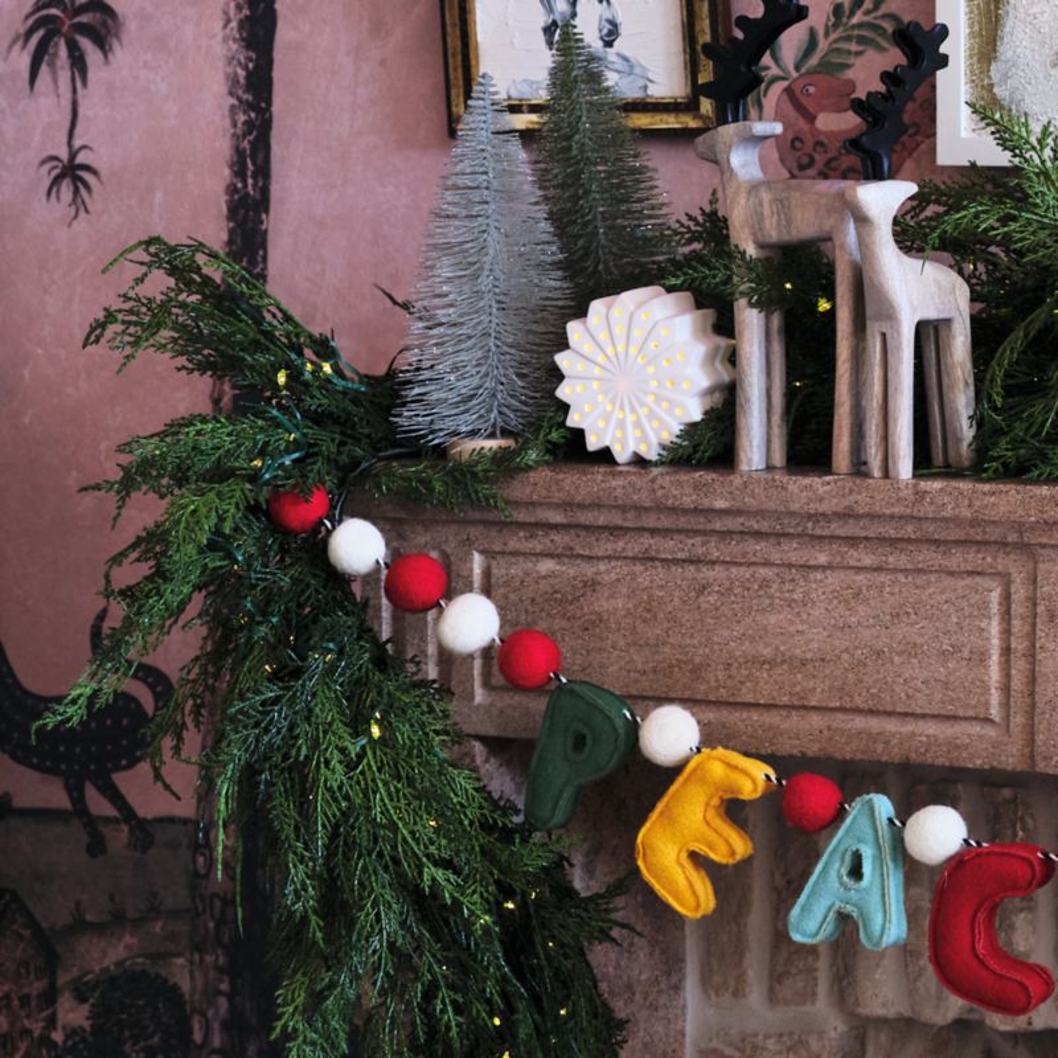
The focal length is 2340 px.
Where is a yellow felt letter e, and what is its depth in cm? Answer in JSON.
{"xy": [698, 828], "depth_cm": 156.7}
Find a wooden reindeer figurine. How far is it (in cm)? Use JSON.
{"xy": [766, 331], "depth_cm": 156.9}
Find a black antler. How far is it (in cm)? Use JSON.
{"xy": [895, 97], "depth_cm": 151.6}
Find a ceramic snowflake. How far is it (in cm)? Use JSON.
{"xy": [642, 370], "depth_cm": 158.6}
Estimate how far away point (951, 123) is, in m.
1.742
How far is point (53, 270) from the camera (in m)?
2.069
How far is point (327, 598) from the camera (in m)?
1.645
